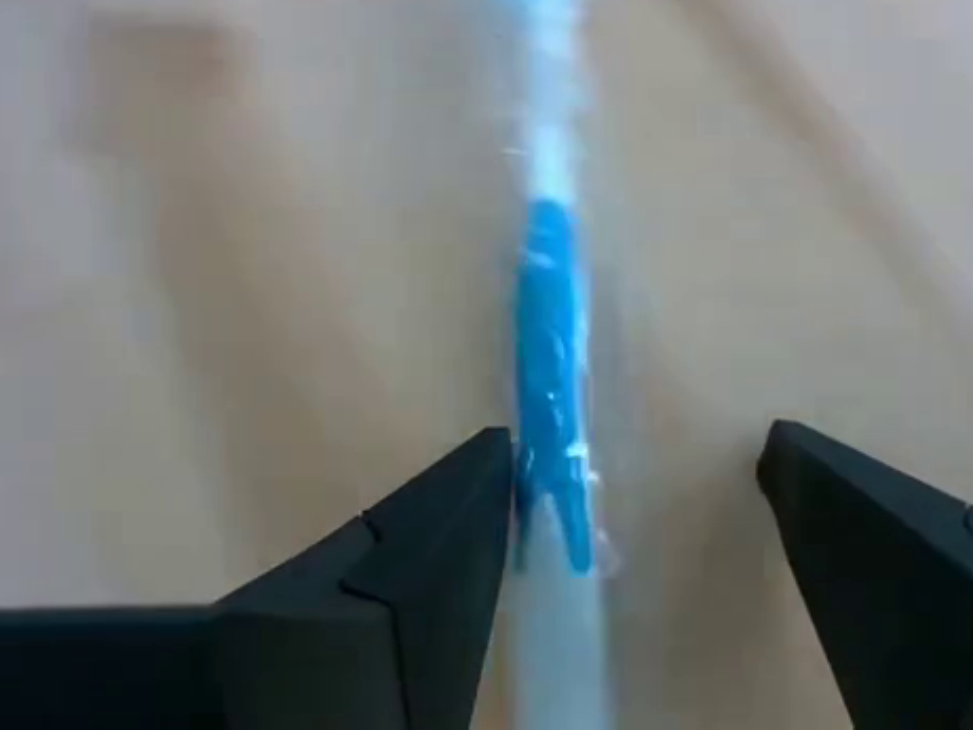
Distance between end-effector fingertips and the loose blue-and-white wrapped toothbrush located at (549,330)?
28 mm
